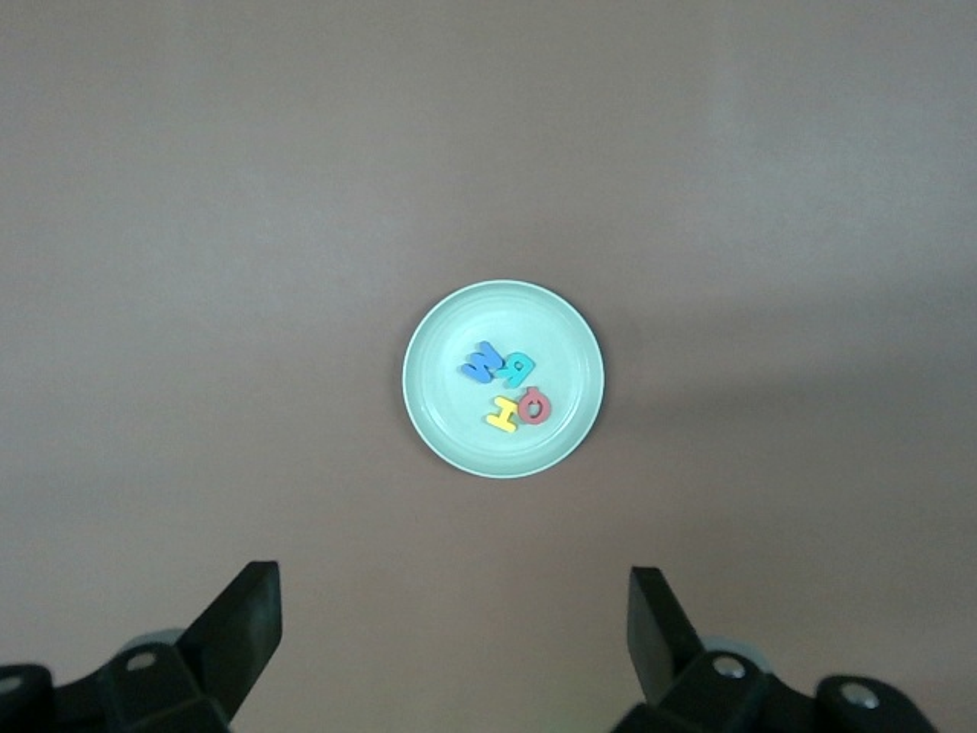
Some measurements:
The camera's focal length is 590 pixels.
distance gripper fingertips→the mint plate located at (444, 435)?
44.8 cm
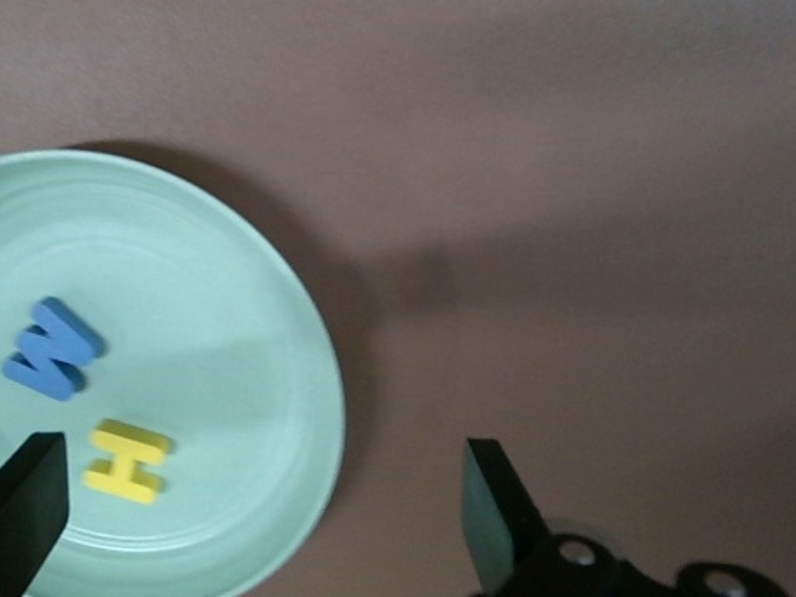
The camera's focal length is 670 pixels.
distance gripper fingertips→the pale green round plate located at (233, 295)?
10.5 cm
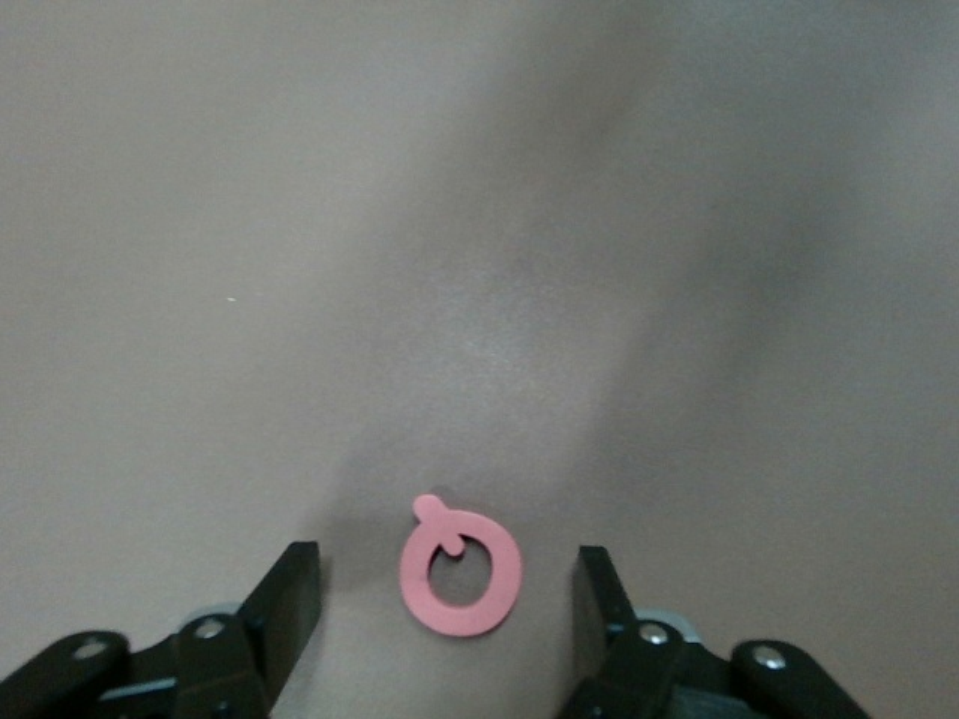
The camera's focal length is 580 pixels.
distance gripper fingertips→the pink letter located at (460, 566)?
0.8 cm
